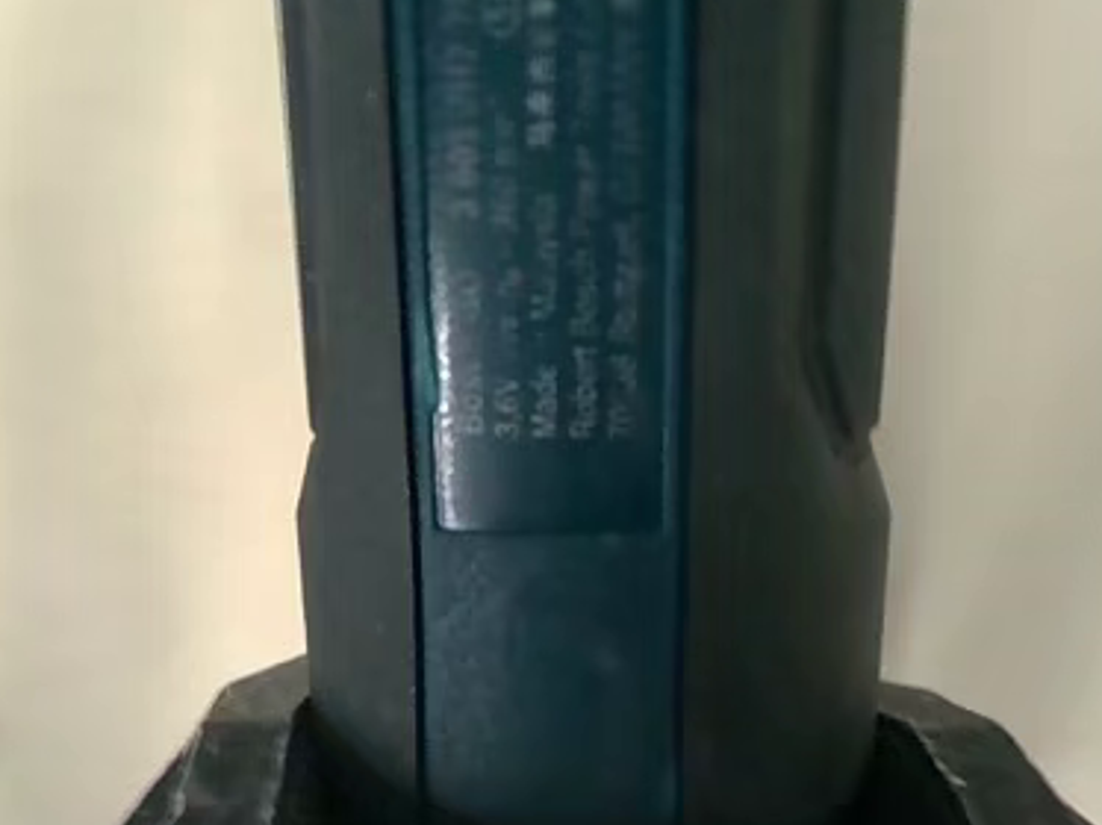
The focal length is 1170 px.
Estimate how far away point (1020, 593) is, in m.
0.097
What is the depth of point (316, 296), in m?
0.066
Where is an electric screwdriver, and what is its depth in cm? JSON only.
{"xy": [596, 89], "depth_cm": 5.7}
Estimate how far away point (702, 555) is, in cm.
6.2
